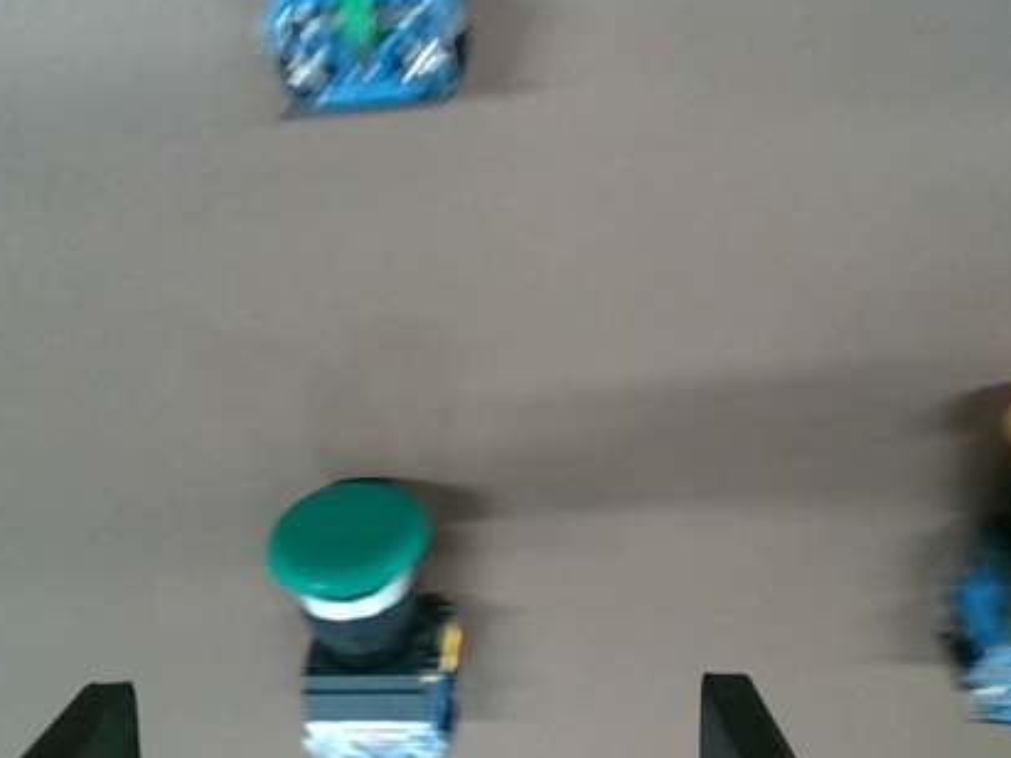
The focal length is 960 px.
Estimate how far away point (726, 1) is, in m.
0.187
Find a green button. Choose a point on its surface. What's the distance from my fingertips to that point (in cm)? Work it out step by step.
Where the fingertips would meet: pixel (425, 701), depth ≈ 16.4 cm
Green button: pixel (343, 540), depth ≈ 22.9 cm
Forward = object depth − fingertip depth = 22.9 − 16.4 = 6.5 cm
Right of the fingertips ≈ -2.4 cm
Down from the fingertips ≈ -1.4 cm
Distance = √(forward² + right² + down²) = √(6.5² + (-2.4)² + (-1.4)²) = 7.1 cm
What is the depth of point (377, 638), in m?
0.232
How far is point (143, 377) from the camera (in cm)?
23.8
